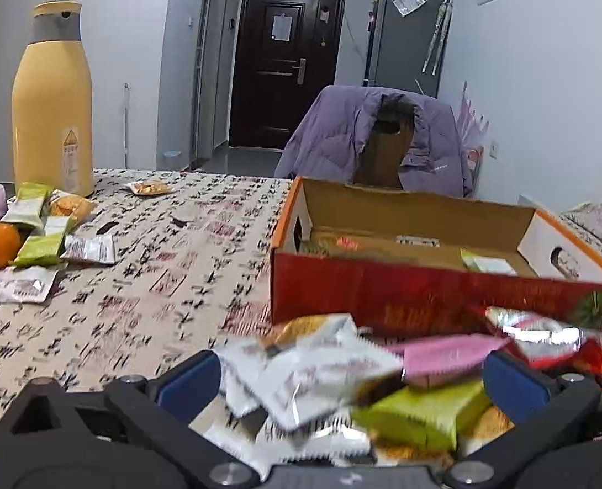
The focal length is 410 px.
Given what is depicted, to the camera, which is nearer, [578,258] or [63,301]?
[63,301]

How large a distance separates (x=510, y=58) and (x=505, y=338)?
1971 mm

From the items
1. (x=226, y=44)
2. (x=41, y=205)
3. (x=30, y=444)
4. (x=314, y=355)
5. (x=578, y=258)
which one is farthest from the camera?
(x=226, y=44)

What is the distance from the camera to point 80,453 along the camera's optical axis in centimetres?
5.8

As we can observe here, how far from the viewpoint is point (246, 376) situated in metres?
0.234

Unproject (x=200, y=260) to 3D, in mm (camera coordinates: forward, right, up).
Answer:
(431, -107, -17)

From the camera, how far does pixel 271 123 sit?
15.385 feet

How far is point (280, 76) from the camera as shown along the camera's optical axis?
4490mm

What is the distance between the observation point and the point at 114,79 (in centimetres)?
247.9

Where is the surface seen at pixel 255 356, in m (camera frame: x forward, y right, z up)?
(0.263, -0.030, -0.073)

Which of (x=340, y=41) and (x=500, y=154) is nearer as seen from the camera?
(x=500, y=154)

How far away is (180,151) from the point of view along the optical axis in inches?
127.35

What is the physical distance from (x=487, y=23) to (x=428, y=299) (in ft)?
7.620

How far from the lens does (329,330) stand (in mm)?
268

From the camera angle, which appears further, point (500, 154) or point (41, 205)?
point (500, 154)

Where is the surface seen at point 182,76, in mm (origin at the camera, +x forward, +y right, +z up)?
(2973, -957, 1308)

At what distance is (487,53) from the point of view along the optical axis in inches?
77.19

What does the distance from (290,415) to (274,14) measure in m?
4.858

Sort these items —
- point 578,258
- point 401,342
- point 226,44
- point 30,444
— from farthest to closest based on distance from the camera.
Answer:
point 226,44 → point 578,258 → point 401,342 → point 30,444

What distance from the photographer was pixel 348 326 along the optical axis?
0.269 meters

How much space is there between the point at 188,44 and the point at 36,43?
2843 millimetres

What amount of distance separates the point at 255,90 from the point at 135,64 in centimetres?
225.1

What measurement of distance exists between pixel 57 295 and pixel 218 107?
4286 millimetres
